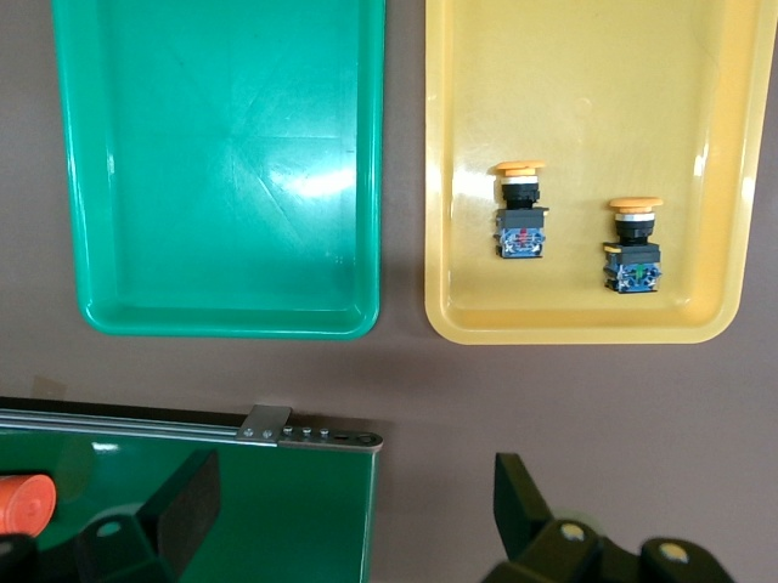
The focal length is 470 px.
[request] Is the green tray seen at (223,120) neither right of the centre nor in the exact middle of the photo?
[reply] Yes
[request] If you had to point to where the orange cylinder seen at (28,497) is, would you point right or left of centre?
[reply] Left
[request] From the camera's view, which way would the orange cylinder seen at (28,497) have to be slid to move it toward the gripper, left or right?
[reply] Right
